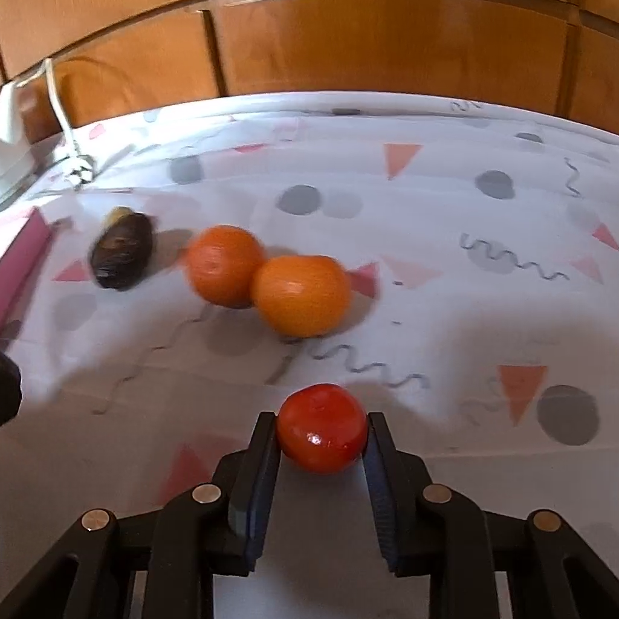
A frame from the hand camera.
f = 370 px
In the photo, the red tomato near (323, 428) appears, relative to the patterned cloth near (569, 324), more to the left.
The patterned cloth near (569, 324) is the target; the vertical direction the red tomato near (323, 428) needs to travel in the image is up.
Judged by distance to the camera, the patterned cloth near (569, 324) versus the red tomato near (323, 428) is farther.
